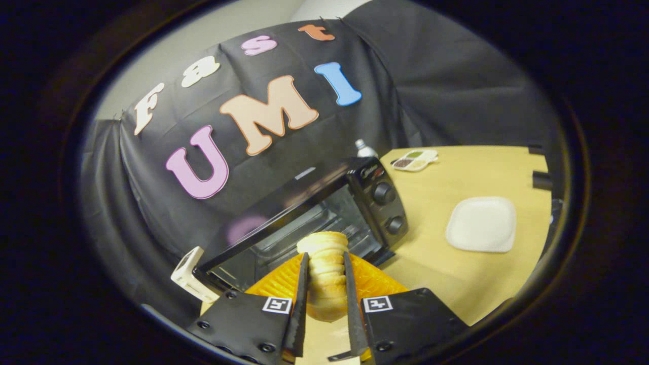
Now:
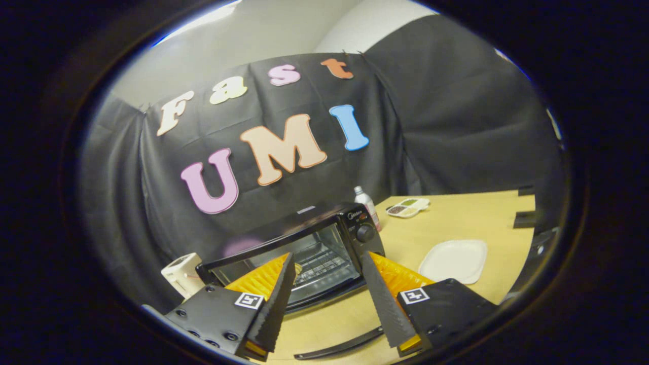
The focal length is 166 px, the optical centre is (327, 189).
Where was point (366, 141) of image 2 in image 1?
[358, 95]
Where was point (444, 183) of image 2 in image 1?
[446, 135]
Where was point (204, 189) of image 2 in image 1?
[192, 174]
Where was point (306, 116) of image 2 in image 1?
[289, 77]
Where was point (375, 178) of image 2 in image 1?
[373, 131]
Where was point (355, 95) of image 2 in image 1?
[340, 54]
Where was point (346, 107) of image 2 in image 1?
[332, 65]
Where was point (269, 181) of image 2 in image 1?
[260, 149]
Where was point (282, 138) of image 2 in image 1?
[266, 102]
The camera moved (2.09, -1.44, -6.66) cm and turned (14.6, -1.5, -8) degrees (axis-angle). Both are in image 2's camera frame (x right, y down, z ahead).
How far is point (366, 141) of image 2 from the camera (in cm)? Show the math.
Match in image 1: (358, 95)
Lens distortion: too large to triangulate
Depth ≈ 93.0 cm
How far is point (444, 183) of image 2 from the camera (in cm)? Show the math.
Match in image 1: (446, 135)
Lens distortion: too large to triangulate
Depth ≈ 84.9 cm
